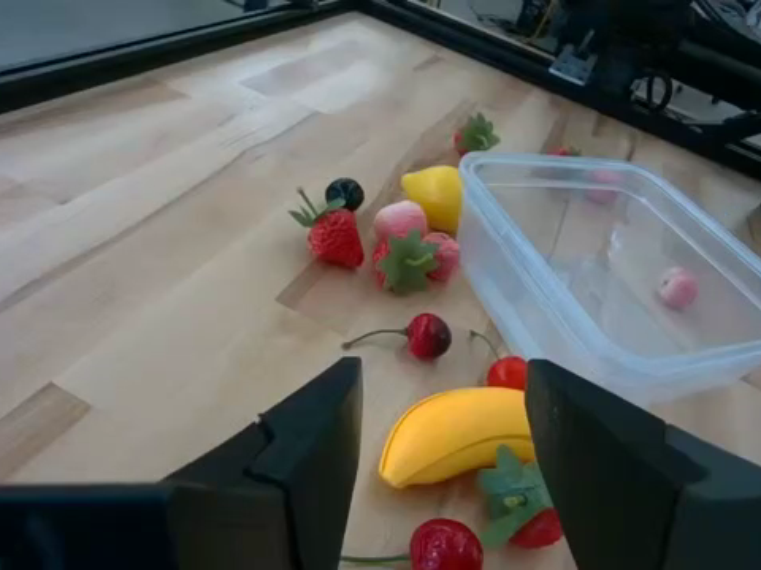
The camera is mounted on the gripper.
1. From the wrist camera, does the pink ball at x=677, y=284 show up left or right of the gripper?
Right
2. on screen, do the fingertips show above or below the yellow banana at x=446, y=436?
Above
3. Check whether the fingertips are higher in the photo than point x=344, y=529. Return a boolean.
True
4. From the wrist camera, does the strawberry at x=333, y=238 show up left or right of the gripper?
Left
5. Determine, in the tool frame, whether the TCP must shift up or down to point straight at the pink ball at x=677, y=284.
Down
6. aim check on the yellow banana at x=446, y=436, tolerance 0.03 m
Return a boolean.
False
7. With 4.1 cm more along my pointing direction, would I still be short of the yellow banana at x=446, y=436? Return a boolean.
True
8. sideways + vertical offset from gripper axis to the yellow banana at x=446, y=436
Right: 0.01 m, down: 0.07 m
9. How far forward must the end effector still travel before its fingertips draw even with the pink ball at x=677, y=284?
0.21 m
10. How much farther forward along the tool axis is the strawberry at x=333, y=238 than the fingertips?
0.17 m
